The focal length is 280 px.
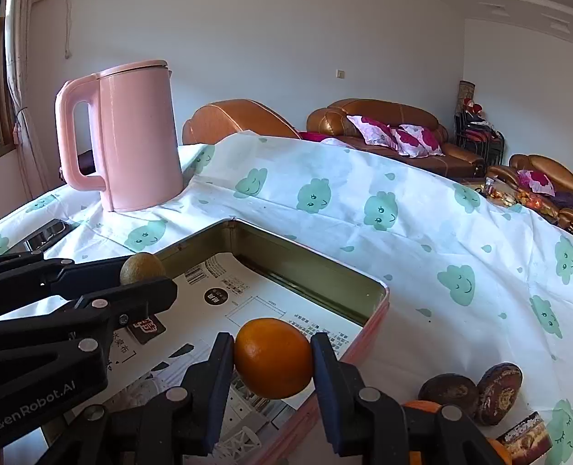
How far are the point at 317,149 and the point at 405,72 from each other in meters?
3.462

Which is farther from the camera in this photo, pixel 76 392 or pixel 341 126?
pixel 341 126

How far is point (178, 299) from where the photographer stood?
0.207 m

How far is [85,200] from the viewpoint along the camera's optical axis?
0.385 meters

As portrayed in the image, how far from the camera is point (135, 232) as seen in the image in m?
0.294

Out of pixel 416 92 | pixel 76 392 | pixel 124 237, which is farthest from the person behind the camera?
pixel 416 92

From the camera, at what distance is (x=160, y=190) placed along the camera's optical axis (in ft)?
1.239

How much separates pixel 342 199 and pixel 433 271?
6.11 inches

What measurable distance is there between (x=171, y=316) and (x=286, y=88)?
8.649 feet

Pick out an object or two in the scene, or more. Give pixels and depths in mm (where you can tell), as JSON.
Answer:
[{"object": "orange", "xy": [273, 357], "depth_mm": 99}, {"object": "fruit", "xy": [141, 267], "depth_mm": 131}, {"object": "cake slice", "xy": [525, 441]}]

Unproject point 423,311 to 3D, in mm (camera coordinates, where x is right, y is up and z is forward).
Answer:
(117, -63, 210)

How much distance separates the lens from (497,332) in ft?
0.605

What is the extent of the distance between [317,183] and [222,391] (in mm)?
337

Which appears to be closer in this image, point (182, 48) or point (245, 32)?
point (182, 48)

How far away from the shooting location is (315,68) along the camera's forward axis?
2.438 metres

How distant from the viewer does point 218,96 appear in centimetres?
216.3

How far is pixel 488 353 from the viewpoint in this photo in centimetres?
16.7

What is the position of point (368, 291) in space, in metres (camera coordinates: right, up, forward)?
(0.055, -0.038, 0.177)
